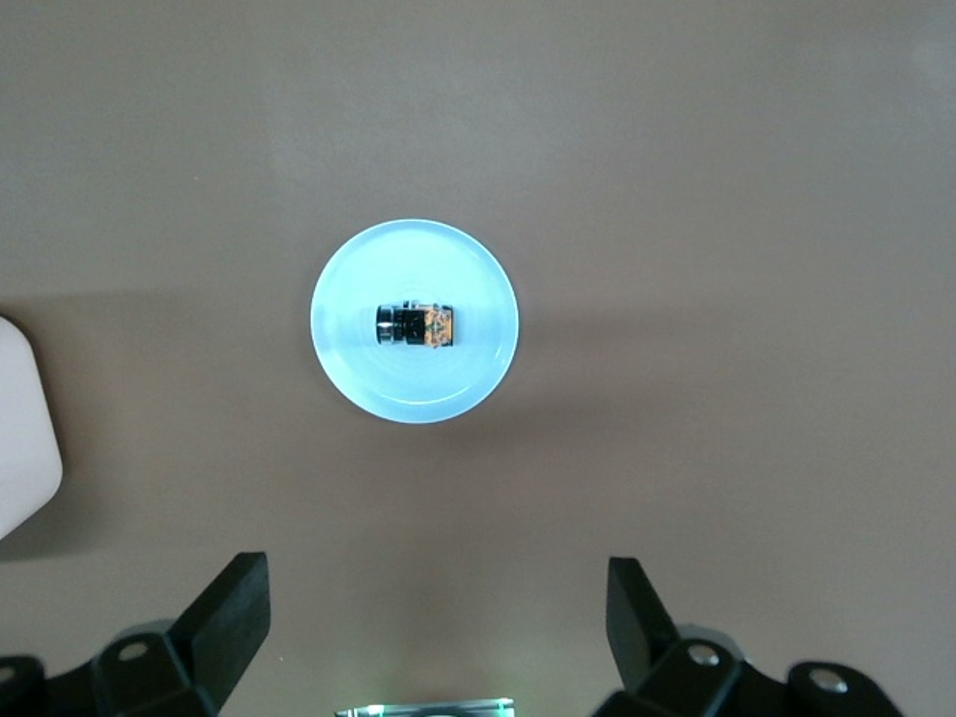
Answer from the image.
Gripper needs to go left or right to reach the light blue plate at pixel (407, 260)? Left.
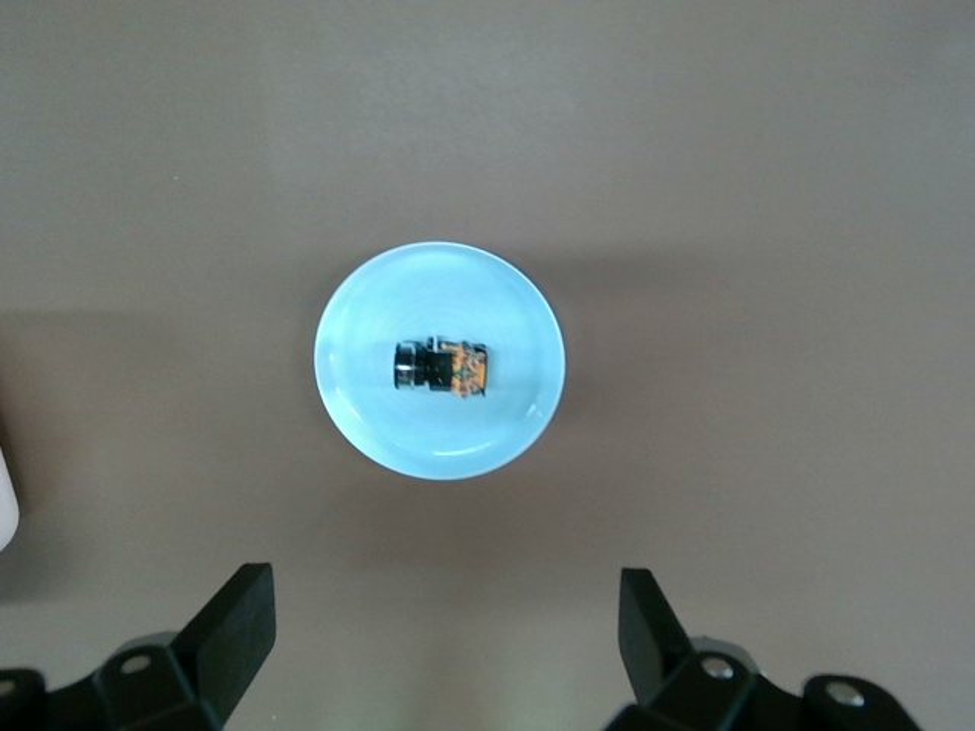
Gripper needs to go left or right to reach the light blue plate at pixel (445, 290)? Left.
